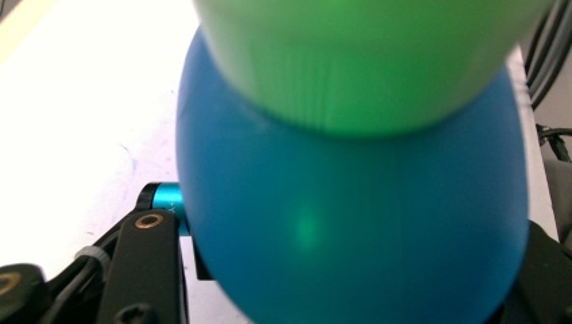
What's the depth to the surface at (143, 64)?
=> 0.292 meters.
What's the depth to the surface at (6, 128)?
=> 0.268 meters.
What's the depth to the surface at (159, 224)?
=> 0.074 meters.
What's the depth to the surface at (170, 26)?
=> 0.315 meters.
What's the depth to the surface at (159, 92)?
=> 0.272 meters.
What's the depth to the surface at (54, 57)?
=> 0.307 meters.
